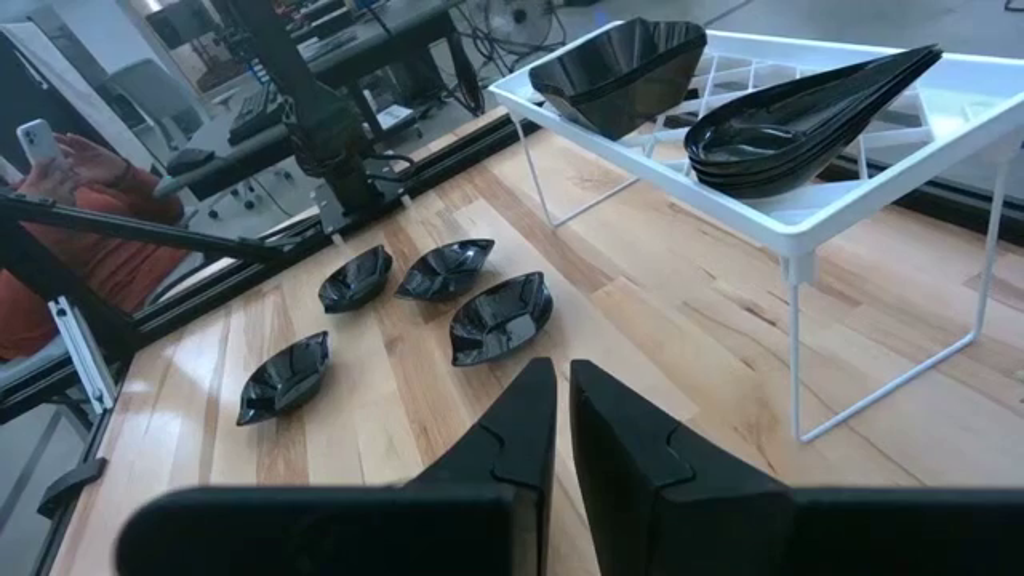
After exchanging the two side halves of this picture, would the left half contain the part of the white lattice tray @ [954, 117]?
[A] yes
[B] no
[A] yes
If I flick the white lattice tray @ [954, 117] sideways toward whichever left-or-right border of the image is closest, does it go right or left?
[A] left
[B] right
[B] right
